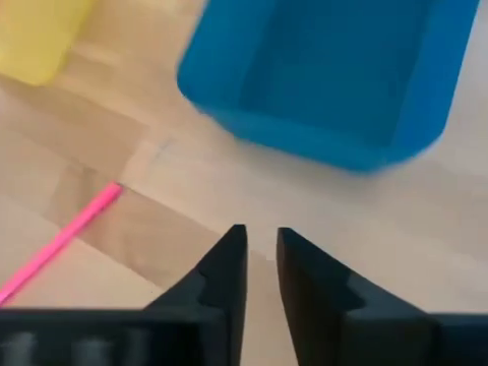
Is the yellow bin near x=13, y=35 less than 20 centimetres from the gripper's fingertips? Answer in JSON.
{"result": false}
